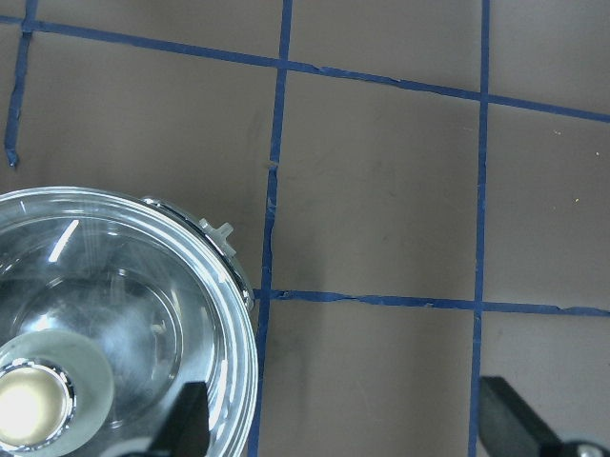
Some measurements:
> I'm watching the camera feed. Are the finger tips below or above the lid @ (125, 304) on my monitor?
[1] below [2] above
1
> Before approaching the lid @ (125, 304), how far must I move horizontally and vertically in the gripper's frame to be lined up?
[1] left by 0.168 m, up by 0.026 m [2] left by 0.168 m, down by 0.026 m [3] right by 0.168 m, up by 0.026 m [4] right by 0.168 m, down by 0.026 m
2
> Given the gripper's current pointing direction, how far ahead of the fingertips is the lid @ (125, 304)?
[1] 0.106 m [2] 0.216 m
2
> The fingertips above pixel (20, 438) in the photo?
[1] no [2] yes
2
